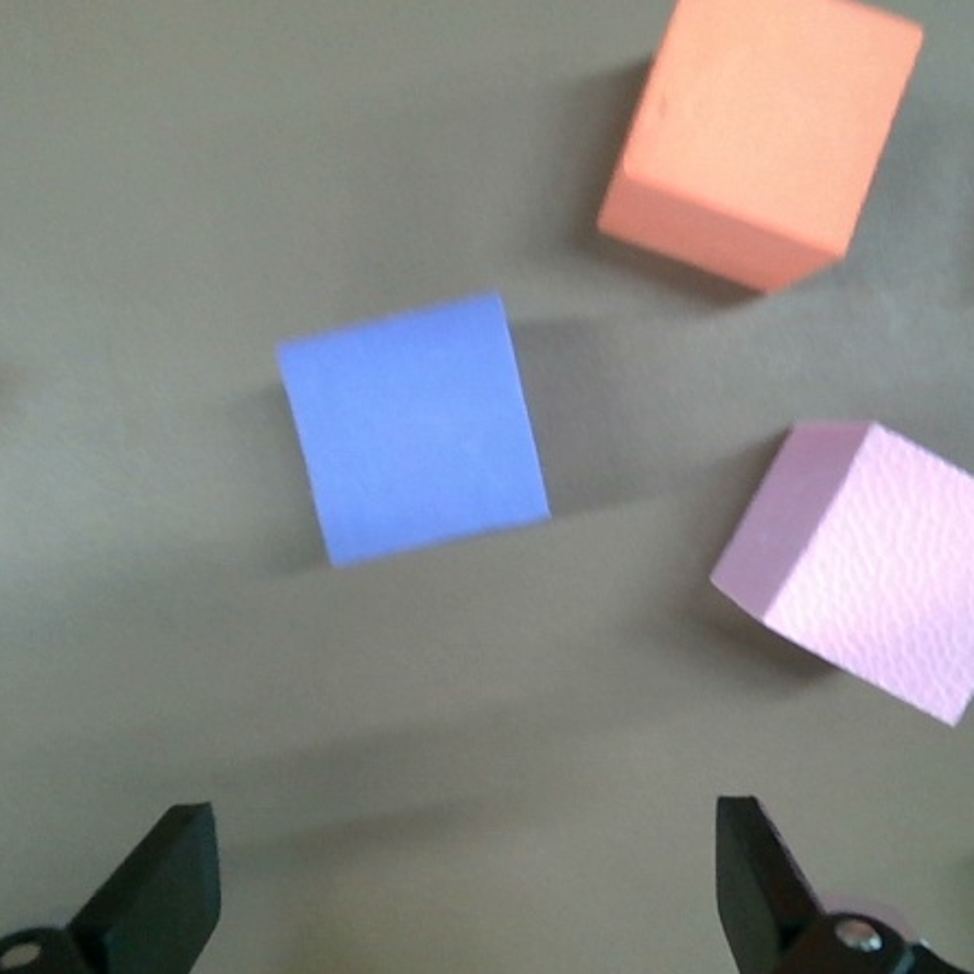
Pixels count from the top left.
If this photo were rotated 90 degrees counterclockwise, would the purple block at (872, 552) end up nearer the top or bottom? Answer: top
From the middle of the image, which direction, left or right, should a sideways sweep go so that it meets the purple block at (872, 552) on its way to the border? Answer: right
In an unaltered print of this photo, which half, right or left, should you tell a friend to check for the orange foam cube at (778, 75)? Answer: right
